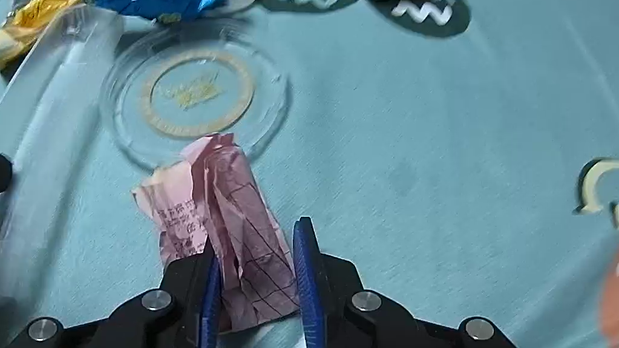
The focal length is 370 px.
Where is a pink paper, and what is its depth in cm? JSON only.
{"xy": [208, 192], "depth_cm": 10.9}
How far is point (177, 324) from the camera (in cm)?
7.3
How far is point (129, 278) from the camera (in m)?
0.128
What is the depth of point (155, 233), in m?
0.138
